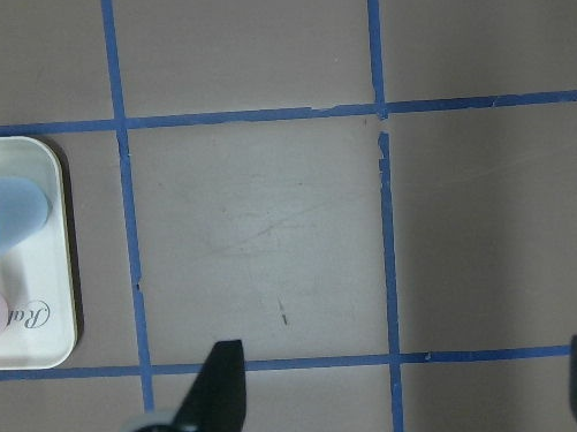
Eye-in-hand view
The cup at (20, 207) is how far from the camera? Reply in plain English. The z-distance from the camera to the cup at (20, 207) is 46.9 cm.
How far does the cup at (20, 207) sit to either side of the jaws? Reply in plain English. Measured sideways from the fingers, the position of the cup at (20, 207) is 31.5 cm to the left.
